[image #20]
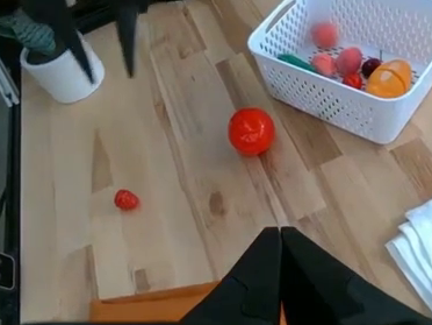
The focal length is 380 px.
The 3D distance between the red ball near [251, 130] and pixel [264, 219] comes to 3.9 inches.
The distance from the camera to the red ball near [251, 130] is 16.8 inches.
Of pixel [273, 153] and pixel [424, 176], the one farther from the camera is pixel [273, 153].
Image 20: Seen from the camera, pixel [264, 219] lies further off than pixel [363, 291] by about 13.4 inches.
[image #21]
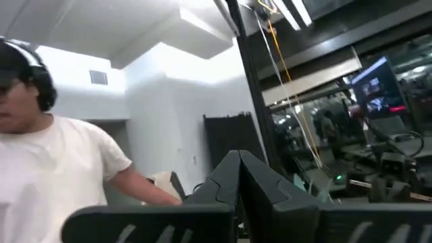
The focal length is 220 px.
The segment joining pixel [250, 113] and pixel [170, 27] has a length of 68.4 inches.
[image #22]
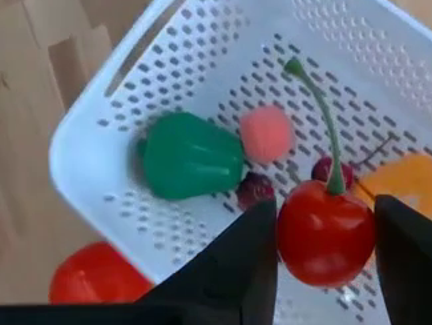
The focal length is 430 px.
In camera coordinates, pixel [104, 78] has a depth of 7.9 inches.
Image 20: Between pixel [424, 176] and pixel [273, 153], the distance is 6.6 inches.
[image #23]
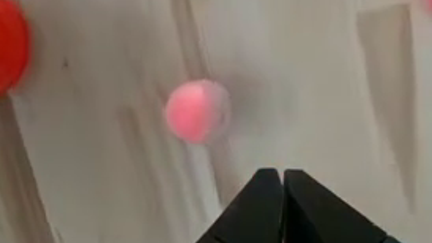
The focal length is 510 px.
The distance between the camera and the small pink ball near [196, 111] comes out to 9.5 inches.
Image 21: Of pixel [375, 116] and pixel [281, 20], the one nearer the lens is pixel [375, 116].
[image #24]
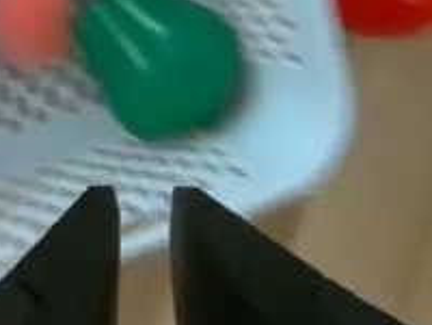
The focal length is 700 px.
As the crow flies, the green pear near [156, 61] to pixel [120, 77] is 0.5 inches.
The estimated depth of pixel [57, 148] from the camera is 10.0 inches.
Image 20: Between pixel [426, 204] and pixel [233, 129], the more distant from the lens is pixel [233, 129].
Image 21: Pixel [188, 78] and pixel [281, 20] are 74.4 inches apart.
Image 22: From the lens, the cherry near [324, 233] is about 3.9 inches away.
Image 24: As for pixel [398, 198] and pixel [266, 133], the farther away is pixel [398, 198].
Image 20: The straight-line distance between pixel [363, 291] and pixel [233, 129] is 14.8 inches.
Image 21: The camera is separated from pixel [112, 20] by 103.9 inches.
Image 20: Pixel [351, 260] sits 13.8 inches from the camera.
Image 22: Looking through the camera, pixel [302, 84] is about 9.9 inches away.
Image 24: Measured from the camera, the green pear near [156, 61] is 8.7 inches away.
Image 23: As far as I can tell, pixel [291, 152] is 10.8 inches from the camera.
